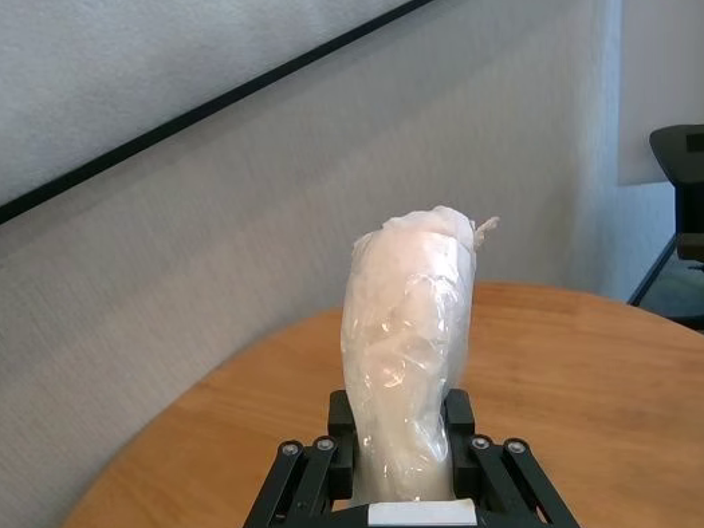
How far into the scene is the surface at 465,422, counting from the camera? Use m. Digits only.
=> 0.156
Which is the more distant of the surface at 26,464 and the surface at 270,150?
=> surface at 270,150
How far do you reckon the surface at 252,18 is from the surface at 236,318? Use m. Digits only.
=> 0.299
